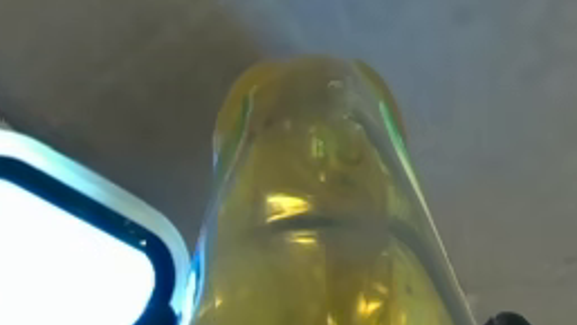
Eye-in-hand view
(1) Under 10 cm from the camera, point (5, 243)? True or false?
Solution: False.
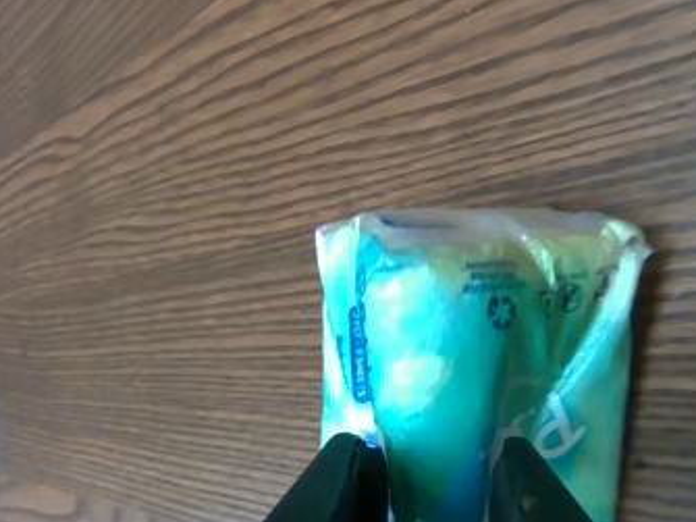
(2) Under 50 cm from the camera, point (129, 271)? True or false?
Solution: True.
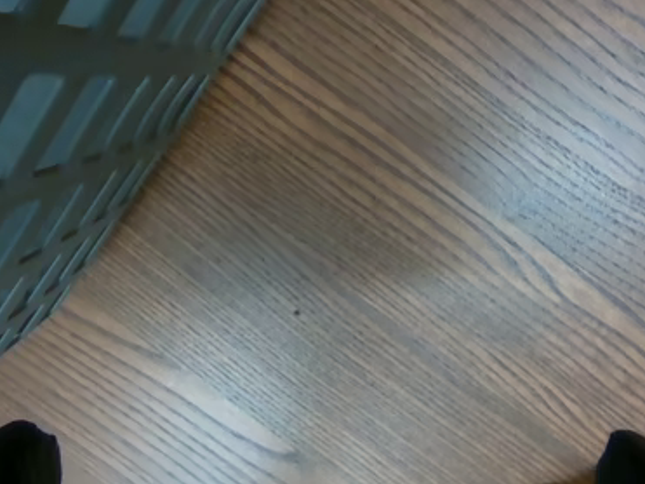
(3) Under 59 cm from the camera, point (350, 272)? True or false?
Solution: True.
